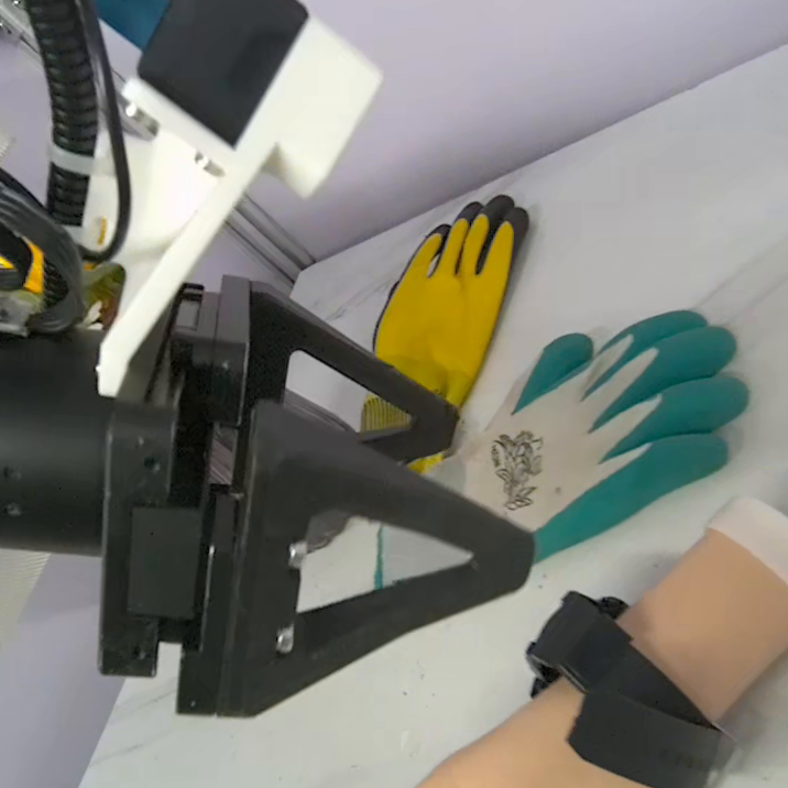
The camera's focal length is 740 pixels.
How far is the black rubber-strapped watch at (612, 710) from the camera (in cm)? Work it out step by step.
True size ≈ 4.1 cm
Edges: (569, 744), (661, 673)
Size in the image = √((661 − 569)² + (744 − 673)²) = 116 px
Depth = focal length × true size / size in the image = 740 × 4.1 / 116 = 26.2 cm
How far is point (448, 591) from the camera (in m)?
0.18
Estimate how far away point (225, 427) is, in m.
0.18
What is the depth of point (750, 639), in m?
0.26
